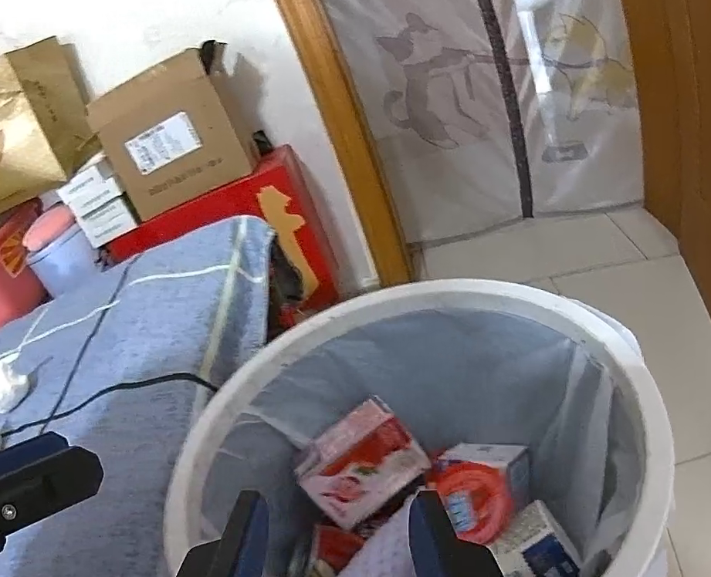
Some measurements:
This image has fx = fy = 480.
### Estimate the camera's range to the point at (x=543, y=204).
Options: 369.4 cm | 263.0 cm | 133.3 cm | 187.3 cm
133.3 cm

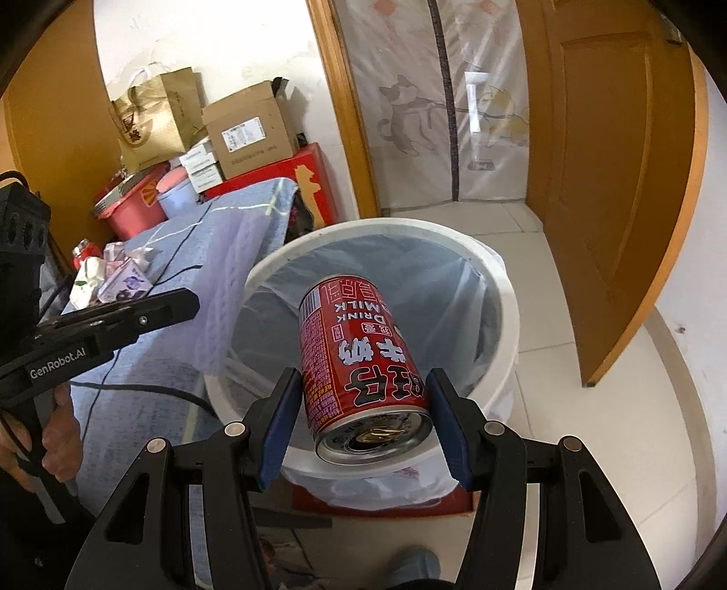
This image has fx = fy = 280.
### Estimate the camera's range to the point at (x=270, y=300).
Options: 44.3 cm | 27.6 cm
27.6 cm

